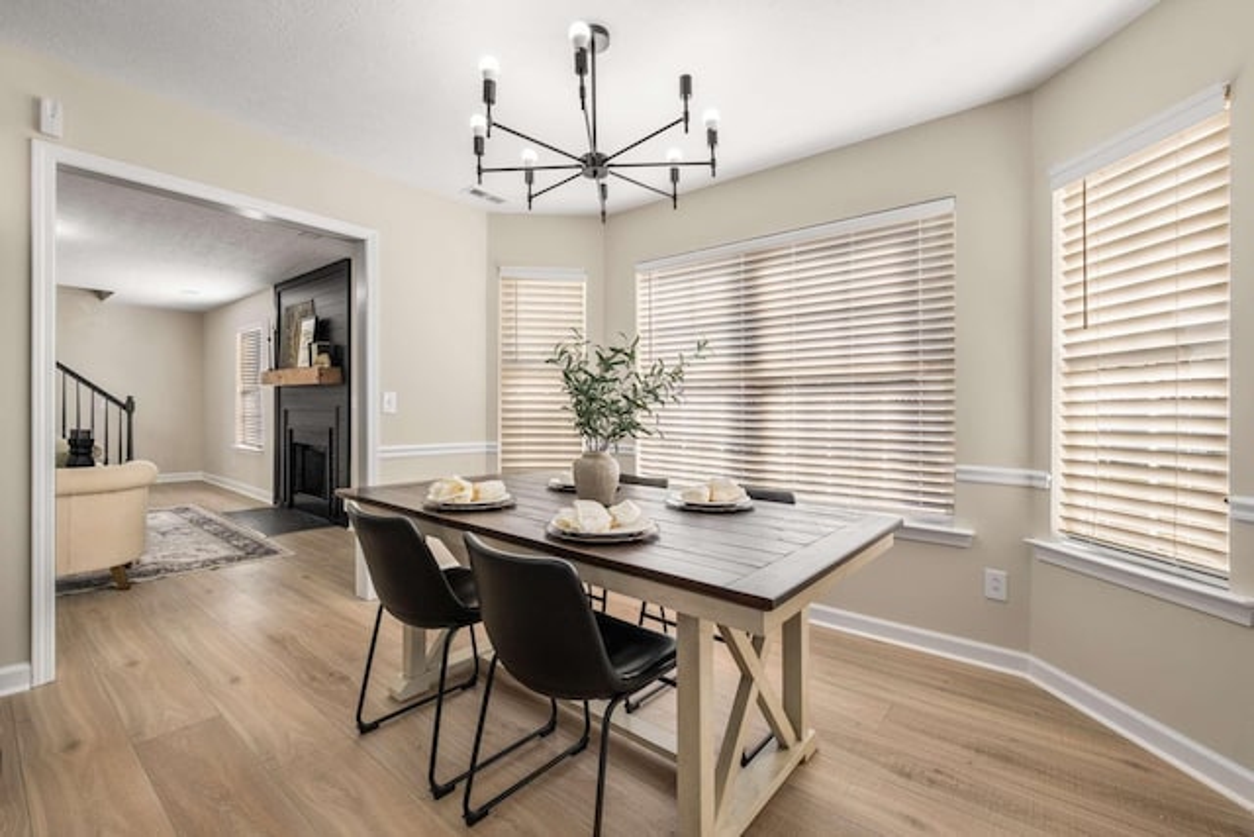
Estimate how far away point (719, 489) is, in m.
2.041
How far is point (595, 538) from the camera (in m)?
1.562
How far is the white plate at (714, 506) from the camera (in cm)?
200.2
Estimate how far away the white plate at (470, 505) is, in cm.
199.0
